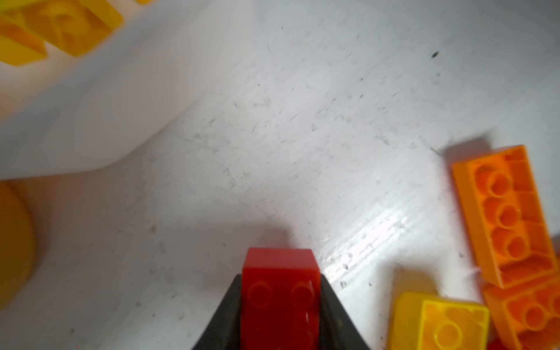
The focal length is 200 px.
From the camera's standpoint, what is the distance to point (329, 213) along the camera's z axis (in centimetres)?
11.3

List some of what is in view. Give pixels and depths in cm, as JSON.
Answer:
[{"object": "red brick", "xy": [281, 291], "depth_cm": 7.5}]

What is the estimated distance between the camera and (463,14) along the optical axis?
4.49 inches

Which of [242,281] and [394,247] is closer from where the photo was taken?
[242,281]

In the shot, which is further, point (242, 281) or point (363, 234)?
point (363, 234)

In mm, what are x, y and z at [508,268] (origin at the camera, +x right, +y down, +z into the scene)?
(127, 50, 108)

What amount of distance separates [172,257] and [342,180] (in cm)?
10.5

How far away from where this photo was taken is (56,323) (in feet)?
0.362

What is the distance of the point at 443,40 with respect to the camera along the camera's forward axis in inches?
4.48

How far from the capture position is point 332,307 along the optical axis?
7.2 cm

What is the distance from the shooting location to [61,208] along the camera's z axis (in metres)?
0.111

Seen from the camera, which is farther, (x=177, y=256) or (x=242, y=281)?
(x=177, y=256)

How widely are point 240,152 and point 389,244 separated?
3.90 inches

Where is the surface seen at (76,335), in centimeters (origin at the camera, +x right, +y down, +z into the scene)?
(-11.4, 8.7, 11.1)

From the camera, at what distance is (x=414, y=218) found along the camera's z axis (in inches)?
4.48

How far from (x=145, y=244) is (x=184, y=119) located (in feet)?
0.230

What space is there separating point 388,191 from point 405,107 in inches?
1.82

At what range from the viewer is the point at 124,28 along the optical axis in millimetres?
107
